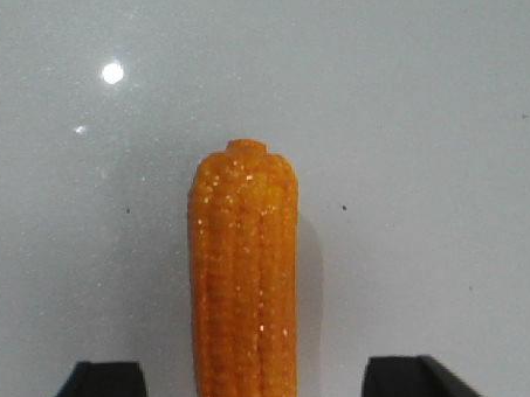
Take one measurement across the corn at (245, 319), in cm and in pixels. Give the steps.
True size ~ 3.9 cm
Edge pixels: (193, 319), (295, 319)
Apparent size = 295 - 193 = 102 px
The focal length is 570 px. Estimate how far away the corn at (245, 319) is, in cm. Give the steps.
Distance from the camera = focal length * true size / apparent size = 570 * 3.9 / 102 = 21.8 cm
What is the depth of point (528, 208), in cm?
26.2
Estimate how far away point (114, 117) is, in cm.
27.7
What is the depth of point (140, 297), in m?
0.259
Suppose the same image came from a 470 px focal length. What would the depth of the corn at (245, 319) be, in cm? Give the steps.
Distance from the camera = focal length * true size / apparent size = 470 * 3.9 / 102 = 18.0 cm
